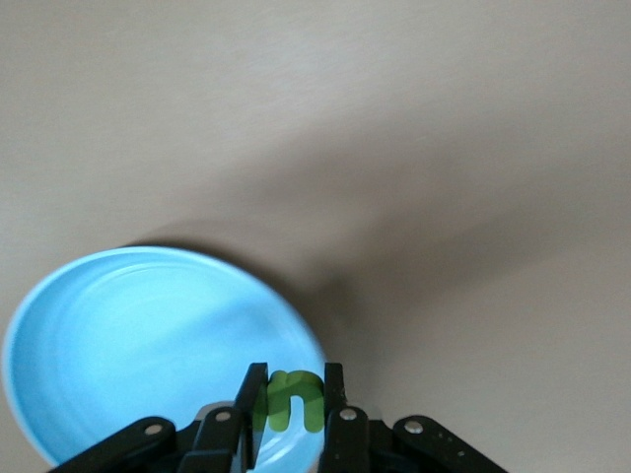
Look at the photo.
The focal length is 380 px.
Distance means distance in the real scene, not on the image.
From the spot at (222, 175) to the spot at (410, 162) it is 10.4 centimetres.
Looking at the spot at (102, 383) and the spot at (222, 175), what sits nearer the lens is the spot at (222, 175).
In terms of distance to the camera, between the spot at (410, 162) and the spot at (215, 412) the larger belongs to the spot at (410, 162).
The direct distance between the spot at (429, 360) and the spot at (215, 412) works out to 16.5 centimetres.
Out of the spot at (440, 22) and the spot at (429, 360), the one further from the camera is the spot at (429, 360).
The camera sees the spot at (162, 71) at a depth of 19.8 centimetres.
